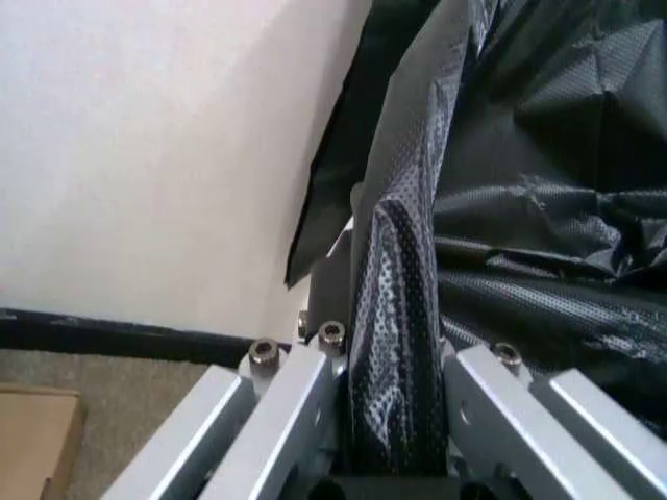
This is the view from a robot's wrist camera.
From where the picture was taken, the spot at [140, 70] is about 11.8 in away.
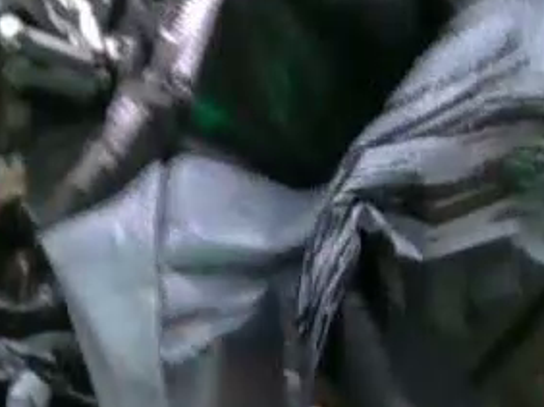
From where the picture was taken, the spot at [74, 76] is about 10.5 in away.
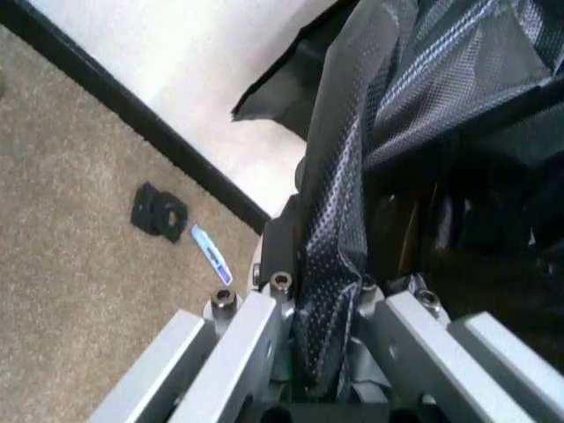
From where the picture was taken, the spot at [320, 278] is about 3.5 in away.
